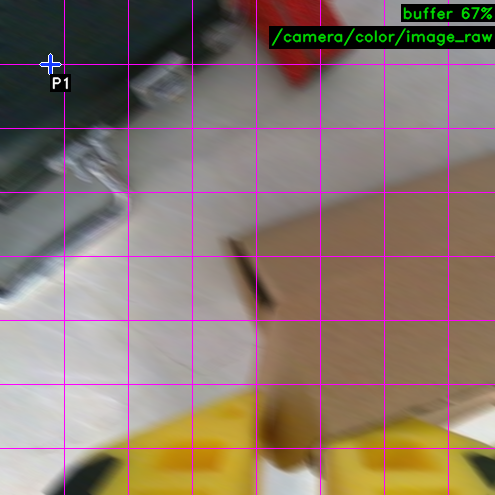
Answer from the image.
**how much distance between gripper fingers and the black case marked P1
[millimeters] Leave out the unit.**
162

